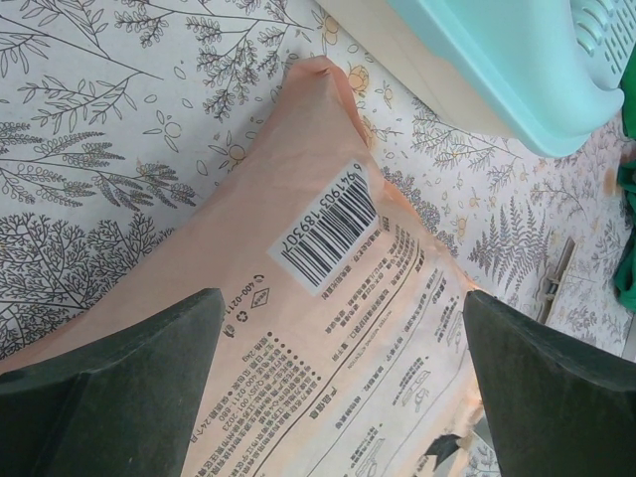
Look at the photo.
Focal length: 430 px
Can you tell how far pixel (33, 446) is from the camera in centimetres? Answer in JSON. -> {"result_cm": 6.4}
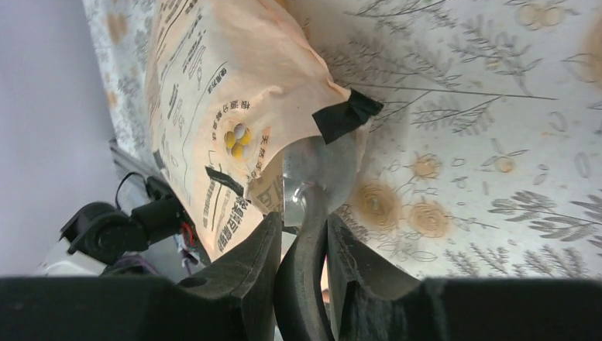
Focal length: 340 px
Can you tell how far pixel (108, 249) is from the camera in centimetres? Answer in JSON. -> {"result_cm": 44.9}
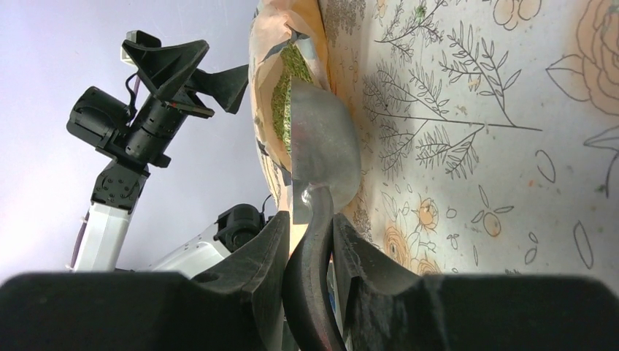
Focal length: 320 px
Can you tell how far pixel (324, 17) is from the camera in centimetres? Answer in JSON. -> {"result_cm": 32.4}
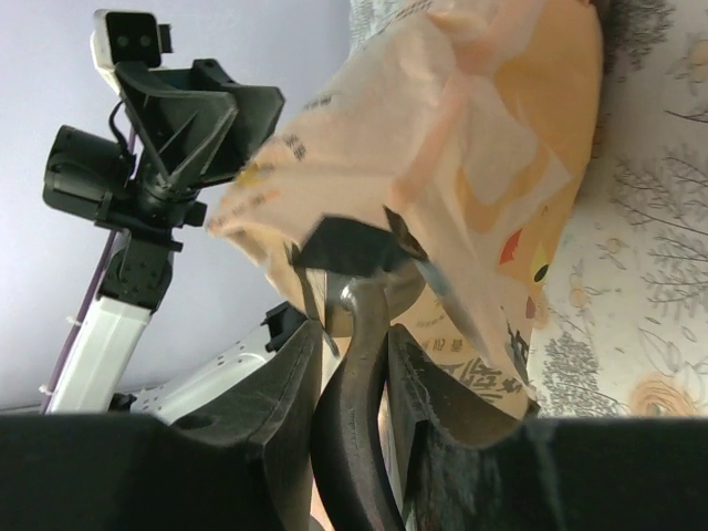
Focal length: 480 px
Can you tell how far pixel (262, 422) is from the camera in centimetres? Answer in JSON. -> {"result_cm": 7.2}
